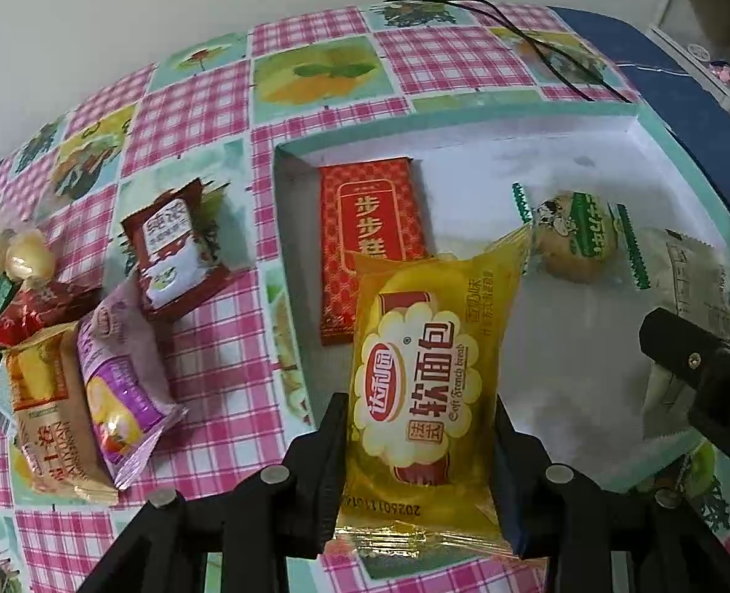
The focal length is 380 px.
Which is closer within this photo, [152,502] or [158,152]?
[152,502]

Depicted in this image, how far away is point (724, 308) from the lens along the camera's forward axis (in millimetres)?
106

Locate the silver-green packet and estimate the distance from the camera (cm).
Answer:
(695, 285), 10.7 cm

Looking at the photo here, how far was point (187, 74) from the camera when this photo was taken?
319mm

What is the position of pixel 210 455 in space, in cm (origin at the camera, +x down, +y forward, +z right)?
(7.9, 17.0, -8.1)

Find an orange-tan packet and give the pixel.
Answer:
(55, 412)

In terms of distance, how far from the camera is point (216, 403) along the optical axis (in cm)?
18.2

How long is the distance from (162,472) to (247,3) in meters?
0.462

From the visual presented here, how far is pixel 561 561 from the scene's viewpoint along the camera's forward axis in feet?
0.153

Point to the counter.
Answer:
[217,351]

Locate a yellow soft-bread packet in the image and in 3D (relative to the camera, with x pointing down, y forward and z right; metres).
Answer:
(424, 371), at (0.019, 0.091, 0.014)

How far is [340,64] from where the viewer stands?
293mm

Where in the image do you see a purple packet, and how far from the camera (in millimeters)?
(118, 377), 150 millimeters

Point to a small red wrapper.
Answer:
(30, 316)

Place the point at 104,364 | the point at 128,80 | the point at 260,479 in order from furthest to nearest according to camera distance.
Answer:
the point at 128,80 → the point at 104,364 → the point at 260,479

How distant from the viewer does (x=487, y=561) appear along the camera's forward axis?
0.135 metres

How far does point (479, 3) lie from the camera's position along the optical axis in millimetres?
350

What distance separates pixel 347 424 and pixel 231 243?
0.530 ft

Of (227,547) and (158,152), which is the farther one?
(158,152)

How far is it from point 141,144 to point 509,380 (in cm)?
34.3

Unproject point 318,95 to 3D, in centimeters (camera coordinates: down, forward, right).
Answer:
(-16.3, 27.6, -4.2)

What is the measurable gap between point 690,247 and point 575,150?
152 mm

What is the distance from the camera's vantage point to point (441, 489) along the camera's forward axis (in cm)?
8.5
